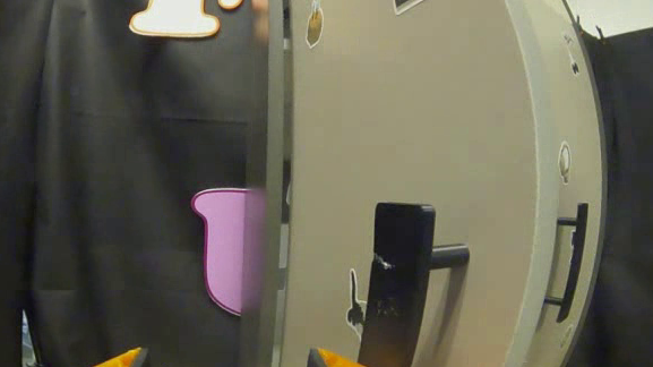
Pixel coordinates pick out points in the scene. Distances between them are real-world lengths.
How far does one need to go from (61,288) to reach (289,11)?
61.1 centimetres

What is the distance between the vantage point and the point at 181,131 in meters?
0.59

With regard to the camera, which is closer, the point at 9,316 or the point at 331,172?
the point at 331,172

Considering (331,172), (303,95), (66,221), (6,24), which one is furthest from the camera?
(66,221)

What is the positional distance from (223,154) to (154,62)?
0.24m

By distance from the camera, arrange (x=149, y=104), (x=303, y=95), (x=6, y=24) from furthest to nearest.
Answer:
(x=149, y=104)
(x=6, y=24)
(x=303, y=95)

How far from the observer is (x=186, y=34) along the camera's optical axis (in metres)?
0.58

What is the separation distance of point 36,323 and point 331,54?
67.0 cm

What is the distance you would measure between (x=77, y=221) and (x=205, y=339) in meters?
0.35

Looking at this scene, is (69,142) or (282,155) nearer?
(282,155)

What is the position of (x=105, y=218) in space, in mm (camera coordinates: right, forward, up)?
(-385, 549, -69)

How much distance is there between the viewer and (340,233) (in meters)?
0.24

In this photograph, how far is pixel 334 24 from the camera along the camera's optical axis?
0.828 feet

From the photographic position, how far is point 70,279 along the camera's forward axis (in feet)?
1.63

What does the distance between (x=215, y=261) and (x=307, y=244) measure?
0.39 m

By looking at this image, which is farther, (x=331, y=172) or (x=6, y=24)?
(x=6, y=24)

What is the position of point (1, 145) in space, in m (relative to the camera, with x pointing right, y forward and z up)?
(-0.475, 0.376, 0.073)

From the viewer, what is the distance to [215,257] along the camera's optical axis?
61.8cm

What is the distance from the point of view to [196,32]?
58.3cm

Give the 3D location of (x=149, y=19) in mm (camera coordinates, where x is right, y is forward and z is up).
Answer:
(-309, 558, 359)

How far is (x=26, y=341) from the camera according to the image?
428mm

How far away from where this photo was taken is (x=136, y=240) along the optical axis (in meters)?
0.57

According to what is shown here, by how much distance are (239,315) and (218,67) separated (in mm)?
528
